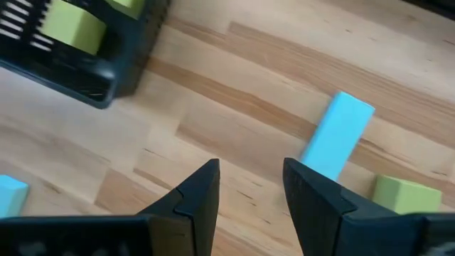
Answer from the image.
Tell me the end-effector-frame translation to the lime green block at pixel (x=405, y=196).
4.6 inches to the right, then 1.9 inches down, then 1.7 inches forward.

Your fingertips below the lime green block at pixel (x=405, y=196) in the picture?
No.

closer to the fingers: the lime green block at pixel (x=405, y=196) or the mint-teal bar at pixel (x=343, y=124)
The mint-teal bar.

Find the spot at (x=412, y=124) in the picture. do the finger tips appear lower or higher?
Lower.

